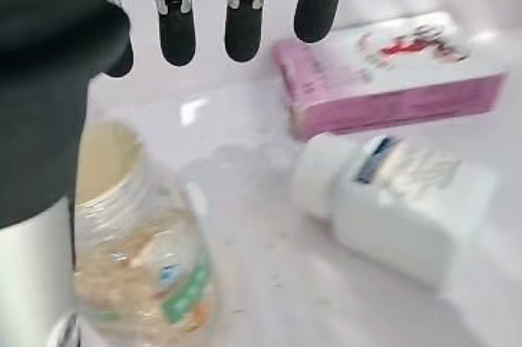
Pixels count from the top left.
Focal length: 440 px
Input: Which is longer in reality, the white bottle or the pink-and-white box near 402,70?
Output: The pink-and-white box
Input: Depth check: is the pink-and-white box near 402,70 closer to or farther from the camera than the white bottle is? Answer closer or farther.
Output: Farther
Input: In this wrist photo, which way must the pink-and-white box near 402,70 be shifted sideways to sit at the horizontal centre?
Output: Left
Input: Picture-wise, is the white bottle up or down from the pink-and-white box near 402,70?
Output: Down
Input: camera fixed. does the white bottle move left or right to get centred horizontally?
Output: Left
